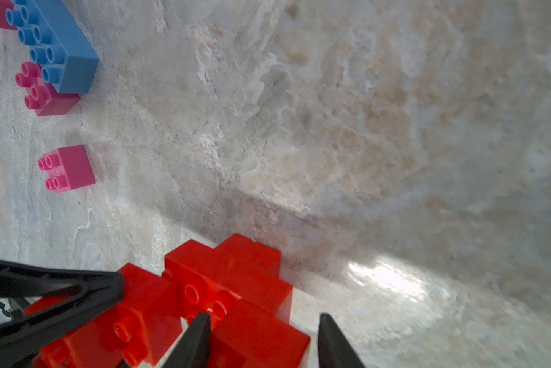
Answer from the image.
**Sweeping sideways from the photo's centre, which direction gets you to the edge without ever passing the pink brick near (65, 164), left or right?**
Right.

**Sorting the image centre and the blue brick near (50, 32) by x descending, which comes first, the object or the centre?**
The centre.

